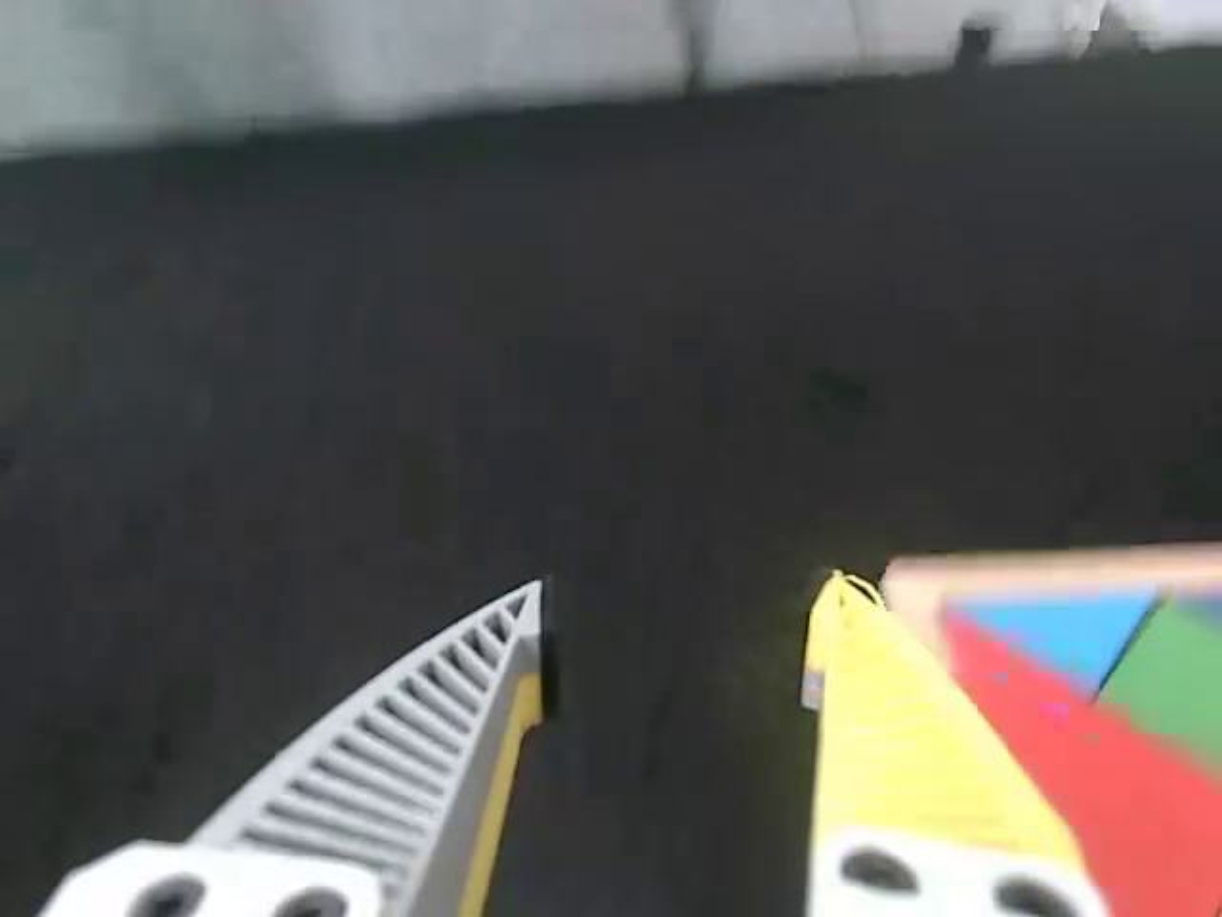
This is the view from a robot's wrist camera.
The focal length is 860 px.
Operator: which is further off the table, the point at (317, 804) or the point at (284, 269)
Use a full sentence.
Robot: The one that's higher is the point at (317, 804).
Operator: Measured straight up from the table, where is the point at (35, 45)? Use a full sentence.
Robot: Measured up from the table, the point at (35, 45) is at 0.9 inches.
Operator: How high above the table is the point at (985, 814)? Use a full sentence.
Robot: Relative to the table, the height of the point at (985, 814) is 3.8 inches.
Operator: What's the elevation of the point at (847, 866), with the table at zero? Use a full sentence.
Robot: Relative to the table, the height of the point at (847, 866) is 4.0 inches.
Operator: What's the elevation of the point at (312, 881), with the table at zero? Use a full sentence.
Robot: Measured up from the table, the point at (312, 881) is at 4.3 inches.
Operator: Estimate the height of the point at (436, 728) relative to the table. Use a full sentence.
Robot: The point at (436, 728) is 3.7 inches above the table.
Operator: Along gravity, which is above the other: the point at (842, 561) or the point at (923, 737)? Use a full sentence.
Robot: Of the point at (842, 561) and the point at (923, 737), the point at (923, 737) is higher.
